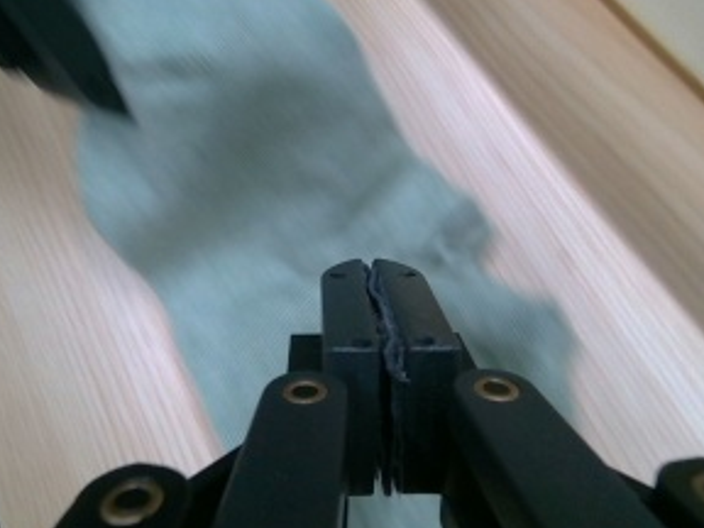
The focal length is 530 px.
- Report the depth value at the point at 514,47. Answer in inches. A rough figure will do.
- 6 inches
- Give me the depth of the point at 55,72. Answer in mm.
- 81 millimeters
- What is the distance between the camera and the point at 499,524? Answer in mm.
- 57 millimeters
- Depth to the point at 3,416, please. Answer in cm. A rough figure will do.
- 14 centimeters
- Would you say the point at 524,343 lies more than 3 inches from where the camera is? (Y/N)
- Y
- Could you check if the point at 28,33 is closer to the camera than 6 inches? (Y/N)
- Y
